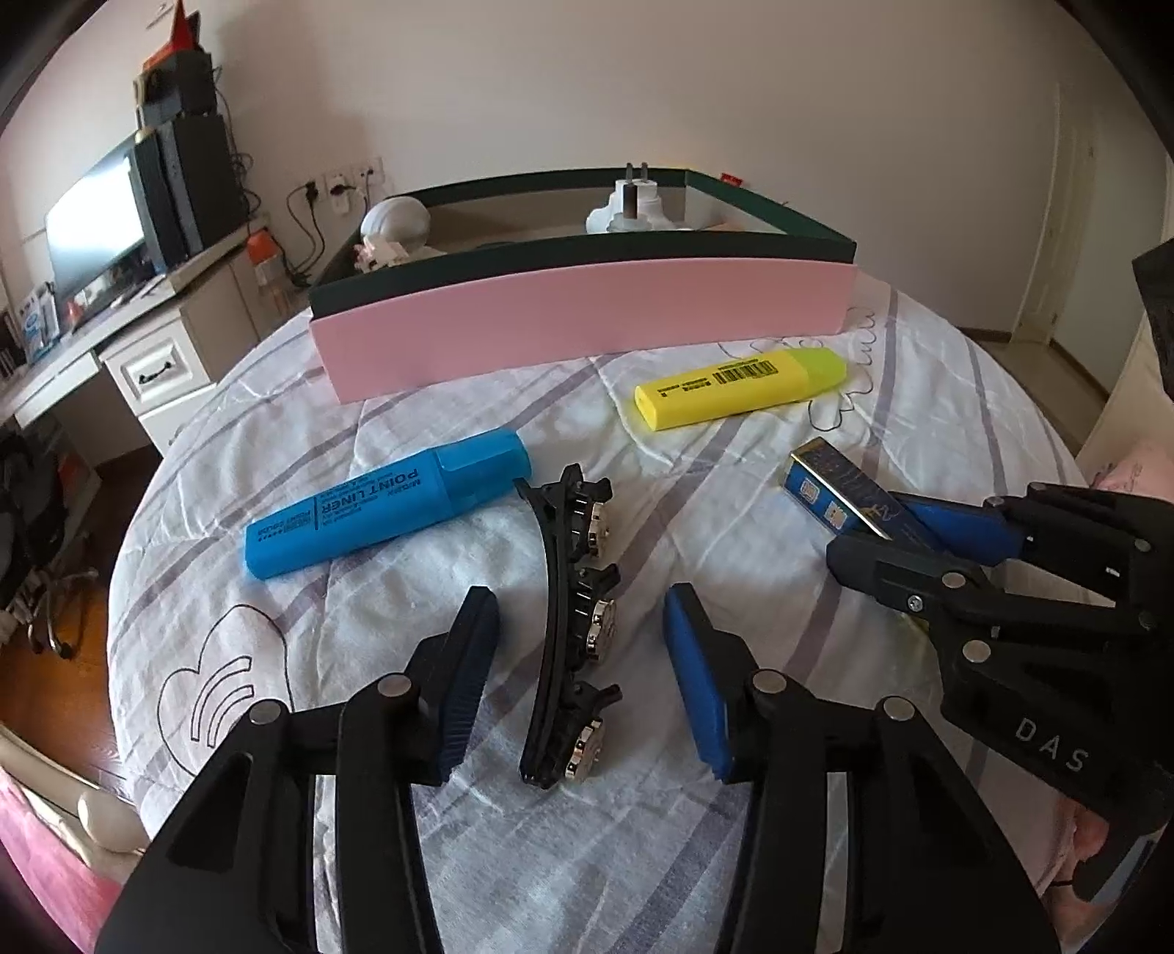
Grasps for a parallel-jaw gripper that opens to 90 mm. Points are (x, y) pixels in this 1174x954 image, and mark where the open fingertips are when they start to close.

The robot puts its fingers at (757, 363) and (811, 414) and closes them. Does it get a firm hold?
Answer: Yes

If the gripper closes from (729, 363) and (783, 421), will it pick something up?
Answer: Yes

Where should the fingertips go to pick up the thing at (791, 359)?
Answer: [[724, 360], [773, 429]]

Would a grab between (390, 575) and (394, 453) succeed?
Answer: Yes

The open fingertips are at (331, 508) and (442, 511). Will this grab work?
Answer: No

